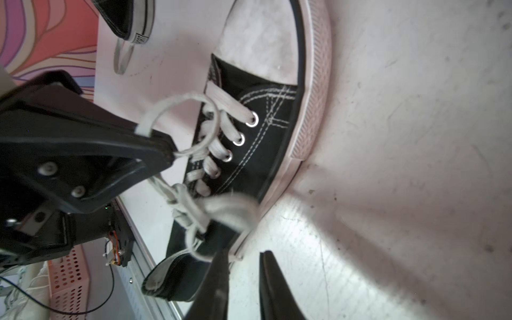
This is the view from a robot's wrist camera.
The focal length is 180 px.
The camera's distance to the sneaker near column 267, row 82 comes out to 102 millimeters.
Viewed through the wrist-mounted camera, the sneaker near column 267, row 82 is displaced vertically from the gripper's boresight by 79 millimeters up.
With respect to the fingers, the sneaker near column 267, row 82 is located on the right.
